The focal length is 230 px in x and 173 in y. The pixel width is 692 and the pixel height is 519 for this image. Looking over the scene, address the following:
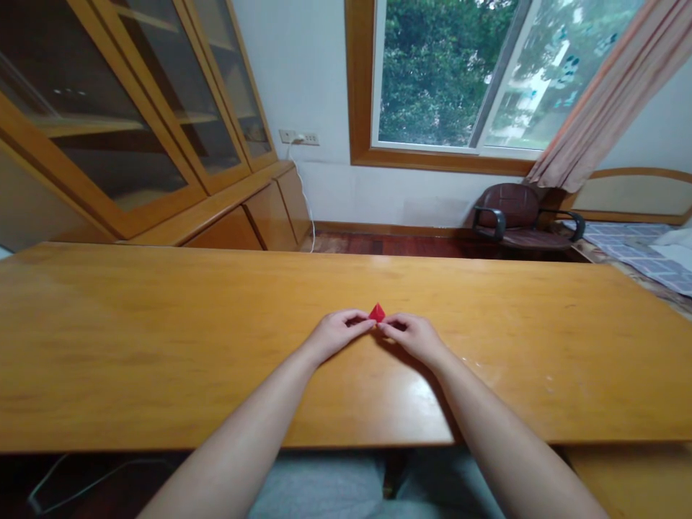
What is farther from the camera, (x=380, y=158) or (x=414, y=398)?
(x=380, y=158)

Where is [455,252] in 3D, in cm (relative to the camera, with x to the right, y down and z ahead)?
(92.9, -8.0, 177.2)

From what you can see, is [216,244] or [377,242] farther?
[377,242]

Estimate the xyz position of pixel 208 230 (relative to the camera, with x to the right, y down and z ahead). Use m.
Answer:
(-0.471, -0.139, 0.906)

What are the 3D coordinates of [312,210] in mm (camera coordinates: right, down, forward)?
(-250, -527, 1907)

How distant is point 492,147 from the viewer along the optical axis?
138.0cm

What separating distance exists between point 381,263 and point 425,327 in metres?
0.300

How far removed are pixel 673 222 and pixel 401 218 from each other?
216.8 cm

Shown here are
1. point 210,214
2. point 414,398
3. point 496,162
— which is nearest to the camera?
point 414,398

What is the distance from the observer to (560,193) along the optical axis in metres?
1.342

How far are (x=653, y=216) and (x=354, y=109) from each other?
7.848ft

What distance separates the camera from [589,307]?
439 millimetres

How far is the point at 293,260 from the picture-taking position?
2.096 ft

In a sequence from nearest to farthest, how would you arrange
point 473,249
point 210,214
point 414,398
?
point 414,398 < point 210,214 < point 473,249

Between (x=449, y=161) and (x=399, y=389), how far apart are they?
1.749 m

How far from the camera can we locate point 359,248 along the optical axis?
1887 mm

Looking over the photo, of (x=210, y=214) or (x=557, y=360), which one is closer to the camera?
(x=557, y=360)

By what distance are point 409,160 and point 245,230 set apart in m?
1.209

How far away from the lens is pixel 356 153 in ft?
4.917

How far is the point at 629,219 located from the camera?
53.51 inches

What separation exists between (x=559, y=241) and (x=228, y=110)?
2015mm

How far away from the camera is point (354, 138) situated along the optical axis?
1443mm

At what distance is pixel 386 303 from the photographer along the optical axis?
19.91 inches
